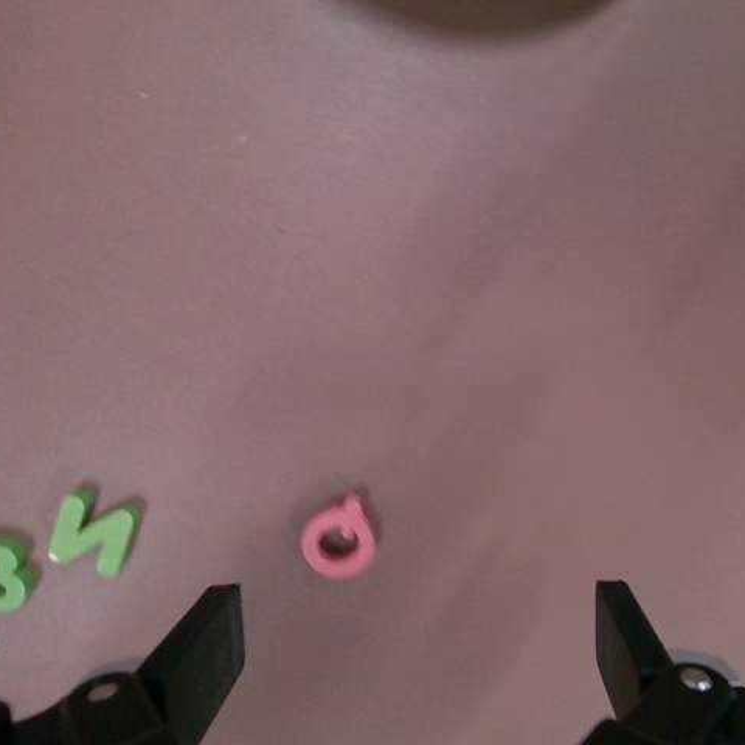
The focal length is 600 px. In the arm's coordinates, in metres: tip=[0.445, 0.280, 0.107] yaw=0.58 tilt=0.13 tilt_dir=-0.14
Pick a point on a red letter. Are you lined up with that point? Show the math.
Red letter: at (339, 542)
Where the gripper would land: (408, 458)
Gap right in the picture ≈ -0.032 m
Gap up in the picture ≈ -0.039 m
Picture right, in the arm's axes = (cos(yaw), sin(yaw)) = (cos(0.58), sin(0.58)) = (0.836, 0.548)
Picture up, in the arm's axes = (-sin(yaw), cos(yaw)) = (-0.548, 0.836)
Move = gap right * picture right + gap up * picture up = -0.032 * (0.836, 0.548) + (-0.039) * (-0.548, 0.836) = (-0.005, -0.050) m
Target = tip + move = (0.445, 0.280) + (-0.005, -0.050) = (0.440, 0.230) m
Distance to move = sqrt((-0.005)^2 + (-0.050)^2) = 0.050 m
Lined up (within 0.02 m)? 0.050 >= 0.02, so no
